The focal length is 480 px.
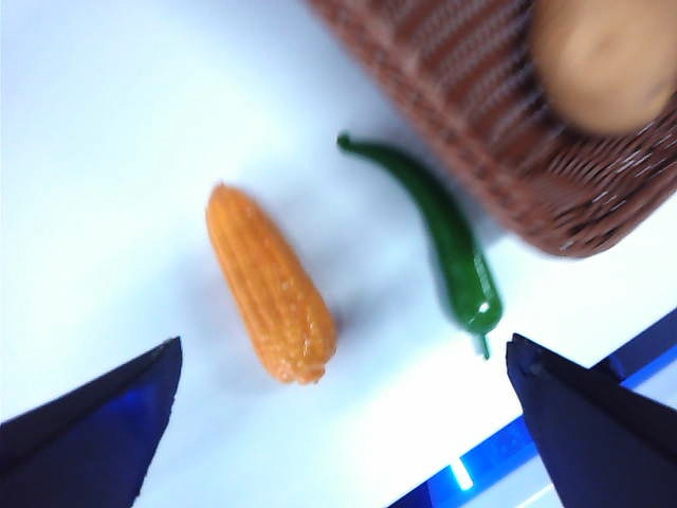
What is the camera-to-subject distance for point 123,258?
32.9cm

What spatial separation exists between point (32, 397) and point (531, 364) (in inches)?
13.30

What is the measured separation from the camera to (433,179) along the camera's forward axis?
308 millimetres

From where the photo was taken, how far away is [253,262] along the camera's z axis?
28.9 centimetres

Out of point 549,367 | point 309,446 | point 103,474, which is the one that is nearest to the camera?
point 103,474

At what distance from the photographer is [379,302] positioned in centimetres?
31.9

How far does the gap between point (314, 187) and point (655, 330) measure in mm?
244

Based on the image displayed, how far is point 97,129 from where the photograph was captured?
34.8 centimetres

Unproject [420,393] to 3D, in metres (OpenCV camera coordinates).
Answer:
(0.048, 0.090, 0.314)

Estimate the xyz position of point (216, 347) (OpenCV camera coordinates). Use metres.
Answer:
(-0.085, 0.061, 0.315)

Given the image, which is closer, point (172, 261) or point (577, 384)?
point (577, 384)

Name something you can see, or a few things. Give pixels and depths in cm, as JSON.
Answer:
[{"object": "corn", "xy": [271, 285], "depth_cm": 28.4}]

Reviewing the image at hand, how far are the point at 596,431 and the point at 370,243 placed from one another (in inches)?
9.79

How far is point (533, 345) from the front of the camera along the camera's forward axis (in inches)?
3.92

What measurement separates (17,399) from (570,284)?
37.3 centimetres

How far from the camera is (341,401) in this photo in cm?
31.3

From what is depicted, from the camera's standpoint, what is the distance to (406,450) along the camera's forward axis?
1.015ft

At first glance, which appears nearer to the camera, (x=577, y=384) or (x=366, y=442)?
(x=577, y=384)
